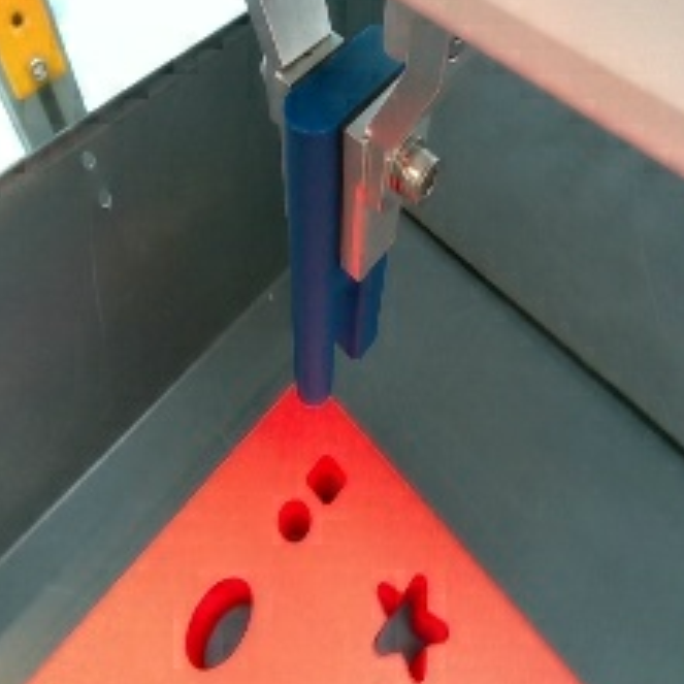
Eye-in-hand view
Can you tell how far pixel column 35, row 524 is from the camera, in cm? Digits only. 29.9
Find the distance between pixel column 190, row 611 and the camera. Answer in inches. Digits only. 9.4
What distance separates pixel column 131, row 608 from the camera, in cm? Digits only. 23.9
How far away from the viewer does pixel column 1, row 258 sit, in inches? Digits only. 9.4
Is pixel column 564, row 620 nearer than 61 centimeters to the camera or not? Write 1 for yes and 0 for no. 1
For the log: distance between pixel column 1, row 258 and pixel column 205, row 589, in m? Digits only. 0.167
